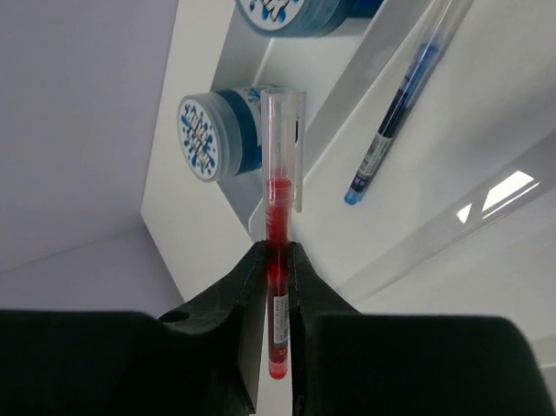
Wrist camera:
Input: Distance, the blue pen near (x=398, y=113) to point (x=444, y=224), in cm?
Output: 6.8 centimeters
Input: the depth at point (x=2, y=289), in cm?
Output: 62.2 centimeters
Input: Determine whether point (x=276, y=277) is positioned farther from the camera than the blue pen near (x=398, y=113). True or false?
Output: False
